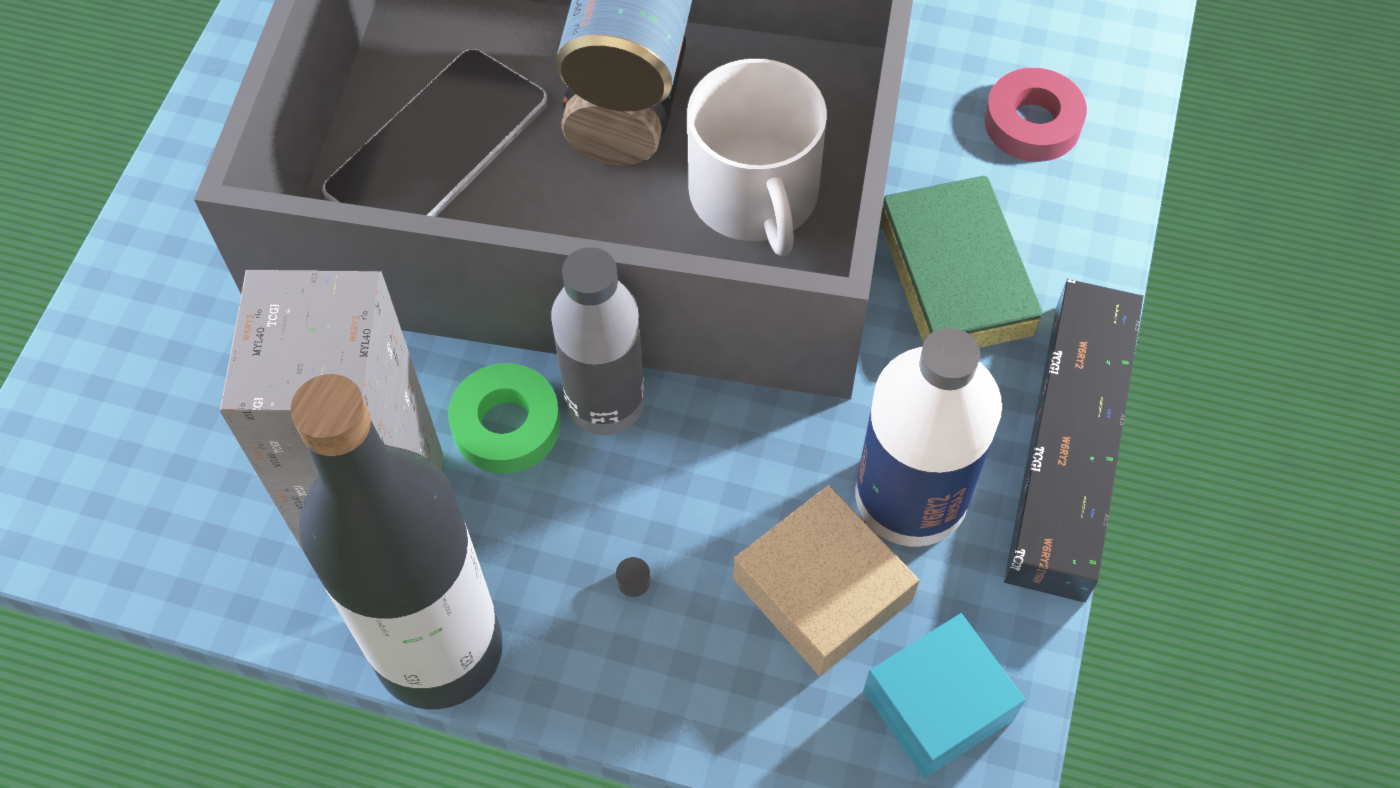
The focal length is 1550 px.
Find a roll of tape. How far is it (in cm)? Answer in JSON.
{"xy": [1040, 94], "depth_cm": 108.5}
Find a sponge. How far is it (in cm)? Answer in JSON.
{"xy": [960, 262], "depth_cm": 99.9}
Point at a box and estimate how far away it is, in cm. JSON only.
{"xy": [824, 579], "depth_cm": 88.9}
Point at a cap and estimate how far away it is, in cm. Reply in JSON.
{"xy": [633, 576], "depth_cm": 91.4}
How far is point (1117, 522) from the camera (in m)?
1.952
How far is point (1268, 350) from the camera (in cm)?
206.9
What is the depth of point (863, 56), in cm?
111.4
